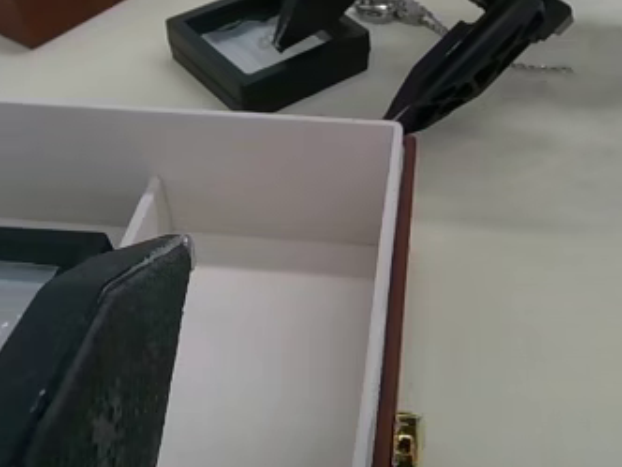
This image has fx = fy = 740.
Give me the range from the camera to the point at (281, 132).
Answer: 22.6 cm
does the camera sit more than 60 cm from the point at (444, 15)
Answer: no
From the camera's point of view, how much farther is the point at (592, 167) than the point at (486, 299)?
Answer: 4.1 cm
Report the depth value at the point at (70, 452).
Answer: 6.6 cm
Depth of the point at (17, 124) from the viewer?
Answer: 24.3 cm
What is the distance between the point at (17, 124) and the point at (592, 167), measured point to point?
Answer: 20.7 cm
